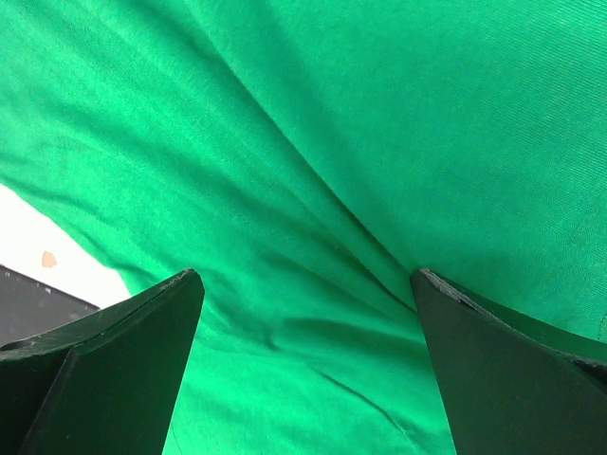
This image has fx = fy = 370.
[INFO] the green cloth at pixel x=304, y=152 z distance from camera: 5.5 inches
